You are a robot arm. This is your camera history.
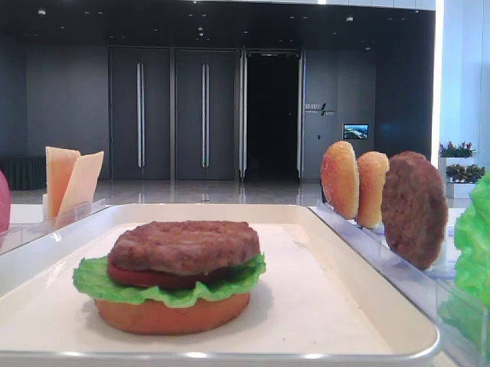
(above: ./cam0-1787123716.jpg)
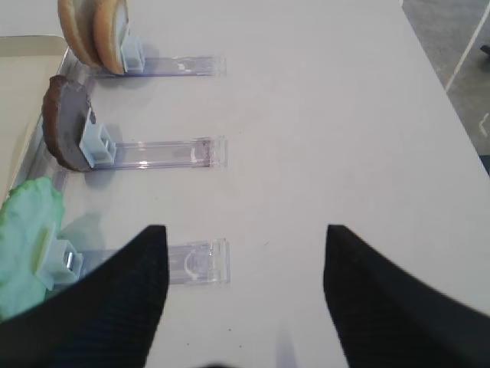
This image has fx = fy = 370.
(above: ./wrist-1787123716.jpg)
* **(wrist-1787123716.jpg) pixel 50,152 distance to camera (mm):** 328
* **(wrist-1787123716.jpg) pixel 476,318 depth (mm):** 68
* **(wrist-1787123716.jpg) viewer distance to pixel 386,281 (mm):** 83
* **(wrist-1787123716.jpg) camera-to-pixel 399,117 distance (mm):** 443
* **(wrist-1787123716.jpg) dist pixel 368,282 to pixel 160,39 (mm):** 519
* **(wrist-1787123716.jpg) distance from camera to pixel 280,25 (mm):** 558
